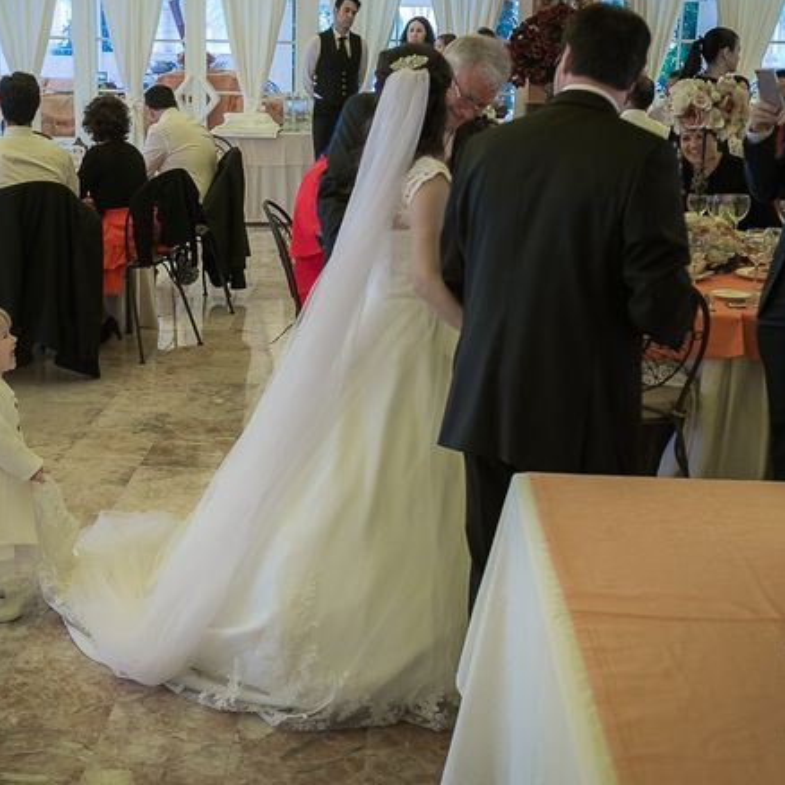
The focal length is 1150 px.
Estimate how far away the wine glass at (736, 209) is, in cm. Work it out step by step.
Edges: (739, 194), (739, 229)
True span ≈ 12.1 cm
Span in pixels = 229 − 194 = 35 px
Distance from the camera = focal length × true span / span in pixels = 1150 × 12.1 / 35 = 397.6 cm
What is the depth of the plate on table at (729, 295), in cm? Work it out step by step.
Edges: (706, 293), (756, 300)
True span ≈ 14.9 cm
Span in pixels = √((756 − 706)² + (300 − 293)²) = 50 px
Distance from the camera = focal length × true span / span in pixels = 1150 × 14.9 / 50 = 342.7 cm
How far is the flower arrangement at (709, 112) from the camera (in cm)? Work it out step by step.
Edges: (669, 108), (749, 108)
True span ≈ 25.6 cm
Span in pixels = 749 − 669 = 80 px
Distance from the camera = focal length × true span / span in pixels = 1150 × 25.6 / 80 = 368.0 cm
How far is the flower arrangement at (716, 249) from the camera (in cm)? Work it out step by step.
Edges: (695, 213), (695, 278)
True span ≈ 21.5 cm
Span in pixels = 278 − 213 = 65 px
Distance from the camera = focal length × true span / span in pixels = 1150 × 21.5 / 65 = 380.4 cm
